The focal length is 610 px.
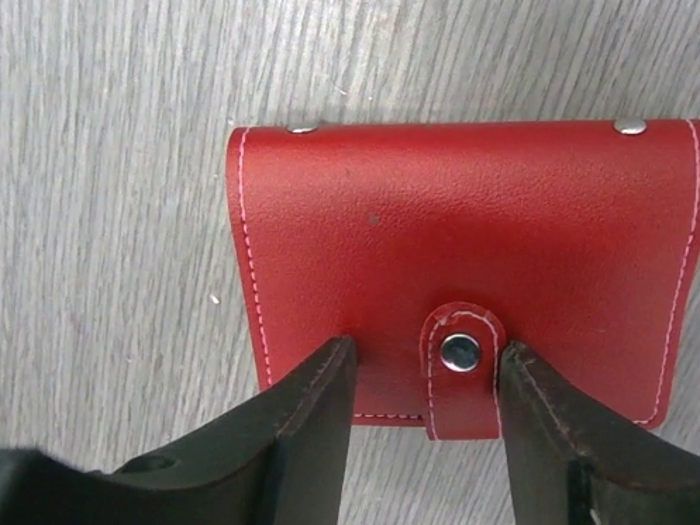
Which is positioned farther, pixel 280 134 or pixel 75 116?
pixel 75 116

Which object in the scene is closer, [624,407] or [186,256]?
[624,407]

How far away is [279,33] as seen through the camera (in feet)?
0.48

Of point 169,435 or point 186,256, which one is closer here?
point 186,256

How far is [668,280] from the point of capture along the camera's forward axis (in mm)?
126

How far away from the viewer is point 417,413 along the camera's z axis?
15.2 centimetres

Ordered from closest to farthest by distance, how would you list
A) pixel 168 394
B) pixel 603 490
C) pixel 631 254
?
pixel 603 490 → pixel 631 254 → pixel 168 394

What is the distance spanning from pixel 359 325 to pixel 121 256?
72 millimetres

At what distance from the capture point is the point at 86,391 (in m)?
0.19

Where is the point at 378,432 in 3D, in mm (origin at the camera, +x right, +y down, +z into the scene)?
(9, 50, 177)

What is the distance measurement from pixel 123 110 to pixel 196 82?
0.02m

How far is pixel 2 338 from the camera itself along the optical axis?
192 millimetres

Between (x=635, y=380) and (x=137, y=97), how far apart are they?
5.49 inches

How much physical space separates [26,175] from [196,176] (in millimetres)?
46

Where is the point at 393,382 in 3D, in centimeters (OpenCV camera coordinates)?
(1.1, 2.9, 14.9)

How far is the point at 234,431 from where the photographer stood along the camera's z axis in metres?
0.09

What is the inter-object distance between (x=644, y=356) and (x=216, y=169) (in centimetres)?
11.5

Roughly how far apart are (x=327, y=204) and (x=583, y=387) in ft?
0.25

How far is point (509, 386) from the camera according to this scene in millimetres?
118

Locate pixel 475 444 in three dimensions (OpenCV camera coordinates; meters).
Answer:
(0.037, 0.053, 0.172)

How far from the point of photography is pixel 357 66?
145mm

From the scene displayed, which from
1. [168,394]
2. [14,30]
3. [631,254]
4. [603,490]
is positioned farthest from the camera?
[168,394]

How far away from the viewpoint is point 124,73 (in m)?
0.16
